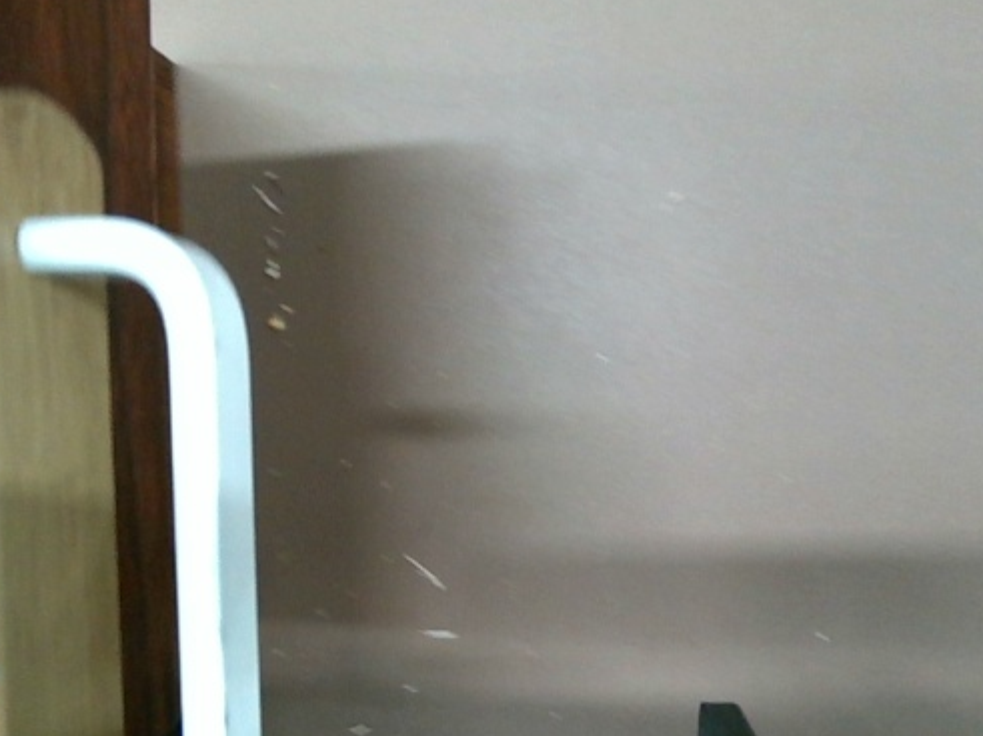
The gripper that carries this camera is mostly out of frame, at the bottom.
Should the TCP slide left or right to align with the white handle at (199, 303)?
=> left
